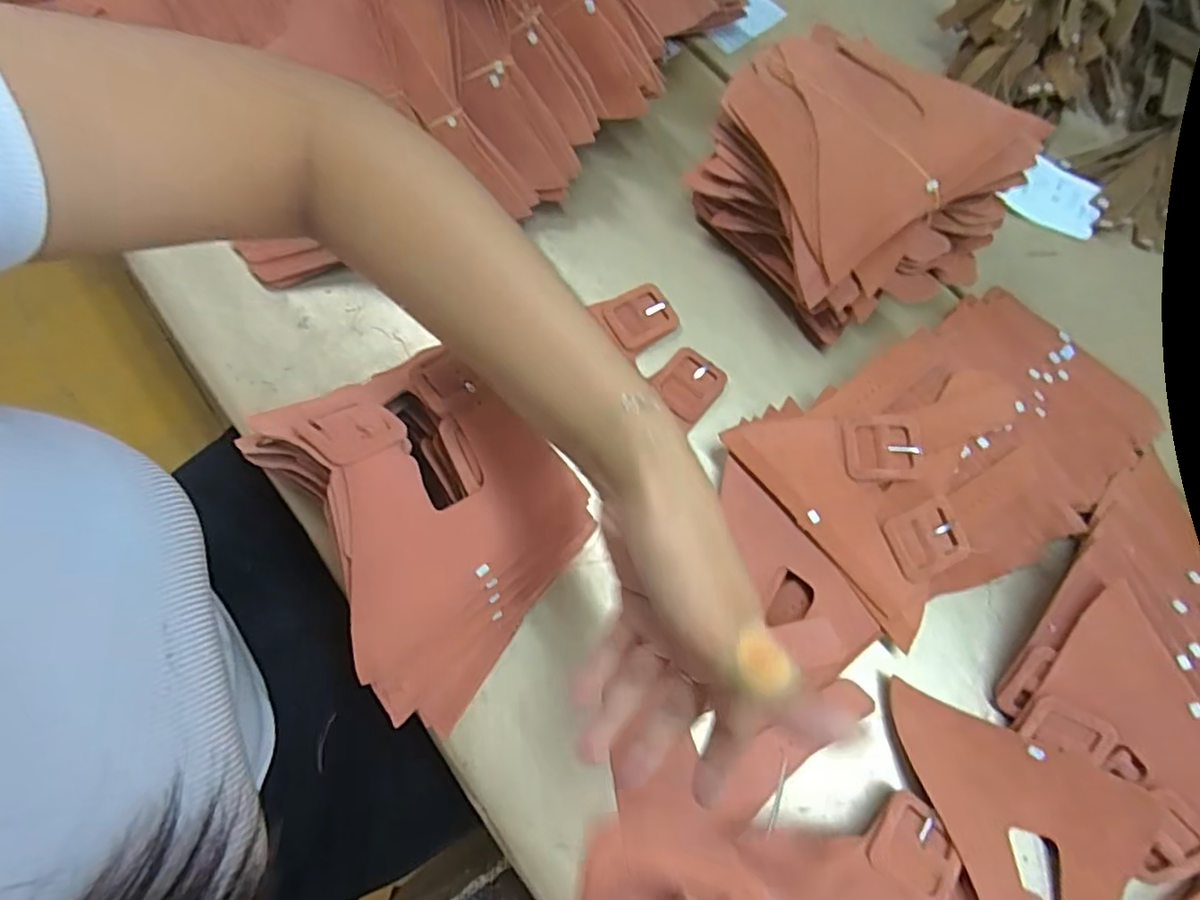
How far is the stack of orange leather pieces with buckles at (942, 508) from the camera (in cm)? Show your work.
Edges: (770, 621), (1157, 411)
True size: about 32.0 cm
Size in pixels = sqrt((1157 - 770)^2 + (621 - 411)^2) = 440 px
Focal length: about 620 px
Depth = focal length * true size / size in pixels = 620 * 32.0 / 440 = 45.1 cm
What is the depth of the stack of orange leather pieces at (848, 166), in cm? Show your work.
Edges: (717, 116), (991, 240)
True size: about 23.0 cm
Size in pixels = sqrt((991 - 717)^2 + (240 - 116)^2) = 301 px
Depth = focal length * true size / size in pixels = 620 * 23.0 / 301 = 47.4 cm
